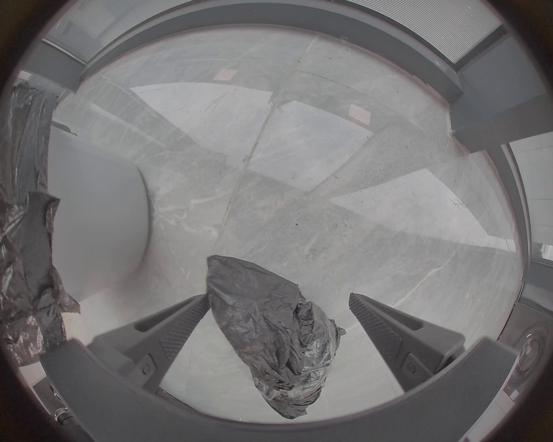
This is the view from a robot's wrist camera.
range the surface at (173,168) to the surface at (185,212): 6.6 cm
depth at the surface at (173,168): 17.5 cm
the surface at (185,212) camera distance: 17.7 cm
